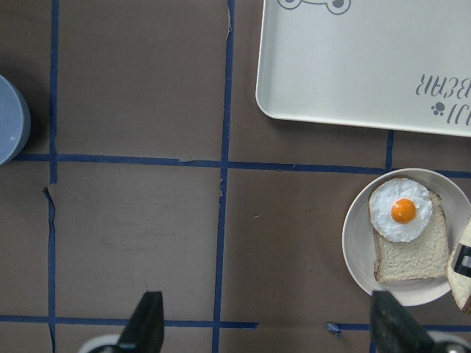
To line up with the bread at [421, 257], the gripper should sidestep right.
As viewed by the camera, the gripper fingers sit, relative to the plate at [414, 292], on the left.
